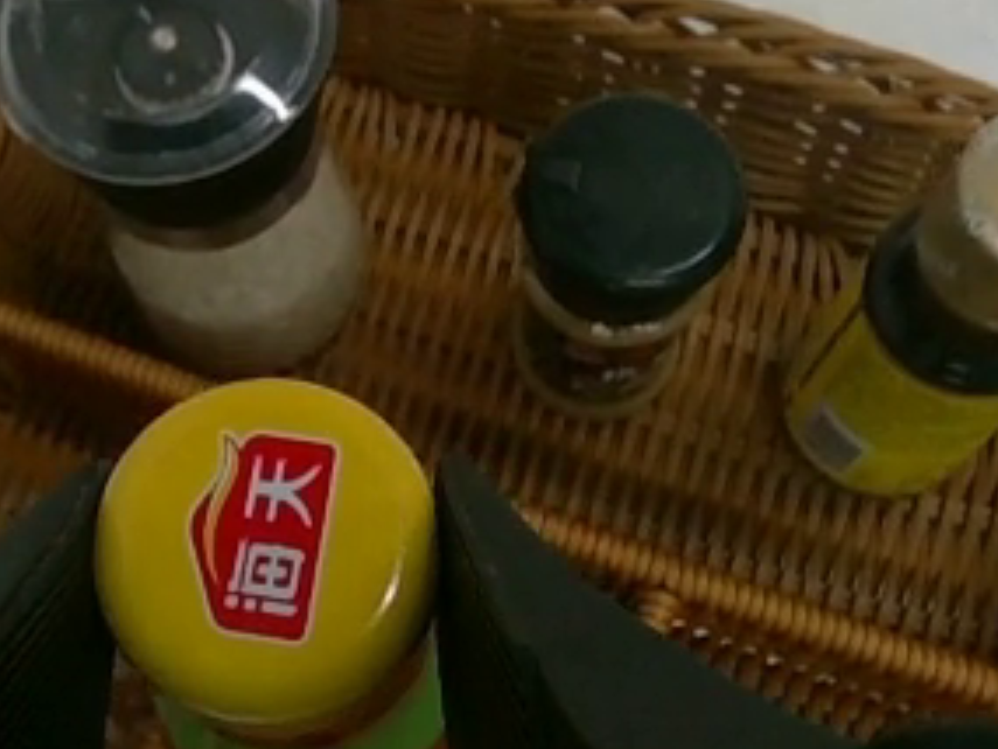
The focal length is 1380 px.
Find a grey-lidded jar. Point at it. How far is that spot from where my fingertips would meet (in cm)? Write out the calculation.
Where the fingertips would meet: at (274, 495), depth ≈ 14.9 cm
Grey-lidded jar: at (169, 96), depth ≈ 23.8 cm
Ahead = object depth − fingertip depth = 23.8 − 14.9 = 8.9 cm
Right of the fingertips ≈ -2.1 cm
Down from the fingertips ≈ -5.7 cm
Straight-line distance = √(ahead² + right² + down²) = √(8.9² + (-2.1)² + (-5.7)²) = 10.8 cm
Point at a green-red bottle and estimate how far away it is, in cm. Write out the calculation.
Pixel: (288, 708)
Opposite edges: (113, 628), (428, 613)
Size in pixels = √((428 − 113)² + (628 − 613)²) = 315 px
Actual size ≈ 2.9 cm
Depth = focal length × actual size ÷ size in pixels = 1380 × 2.9 ÷ 315 = 12.7 cm
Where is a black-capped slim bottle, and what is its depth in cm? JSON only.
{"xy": [621, 246], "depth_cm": 24.6}
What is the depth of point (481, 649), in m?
0.100
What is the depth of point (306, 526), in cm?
12.7
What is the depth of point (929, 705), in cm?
27.9
